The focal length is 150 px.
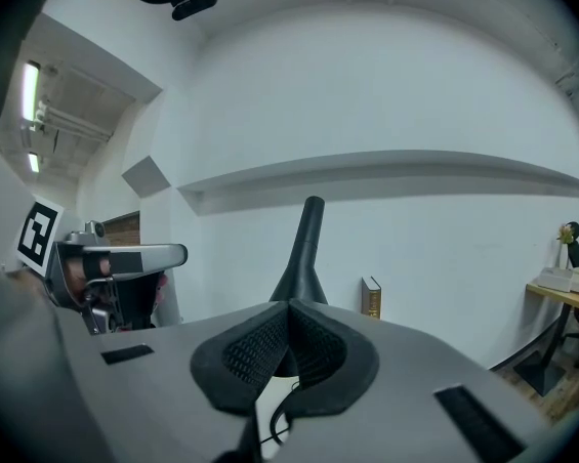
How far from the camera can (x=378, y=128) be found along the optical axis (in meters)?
0.479

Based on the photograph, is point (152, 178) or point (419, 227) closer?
point (419, 227)

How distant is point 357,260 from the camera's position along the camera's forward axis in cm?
65.6

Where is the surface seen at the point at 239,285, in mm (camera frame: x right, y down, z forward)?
(-274, 295, 808)

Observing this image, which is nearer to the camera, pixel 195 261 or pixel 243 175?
pixel 243 175

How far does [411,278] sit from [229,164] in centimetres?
98.4

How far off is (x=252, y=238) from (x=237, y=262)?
0.542 feet

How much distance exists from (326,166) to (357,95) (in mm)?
347

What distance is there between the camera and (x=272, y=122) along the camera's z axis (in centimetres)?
58.8

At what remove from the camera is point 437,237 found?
55.6 cm

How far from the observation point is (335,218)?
0.682 metres

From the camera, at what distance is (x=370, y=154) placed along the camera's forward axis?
1.699ft

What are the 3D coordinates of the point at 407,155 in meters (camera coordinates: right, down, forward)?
(0.481, -0.308, 0.496)

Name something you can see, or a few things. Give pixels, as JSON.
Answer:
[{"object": "lamp", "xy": [303, 256]}]

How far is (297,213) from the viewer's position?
2.385 ft

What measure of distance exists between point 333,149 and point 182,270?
0.946m

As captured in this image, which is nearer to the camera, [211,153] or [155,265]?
[155,265]

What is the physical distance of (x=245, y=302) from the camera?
2.620 feet
